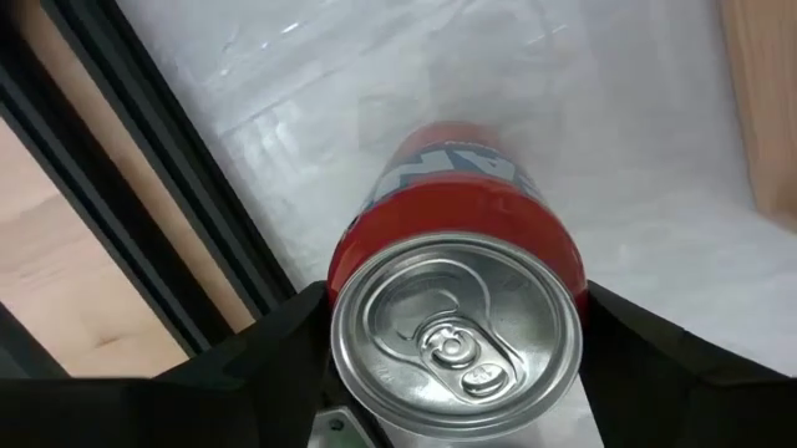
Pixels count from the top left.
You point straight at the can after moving 0.1 cm to the right and 1.7 cm up.
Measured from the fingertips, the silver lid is 2.6 cm away.
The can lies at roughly 8.2 cm from the camera.
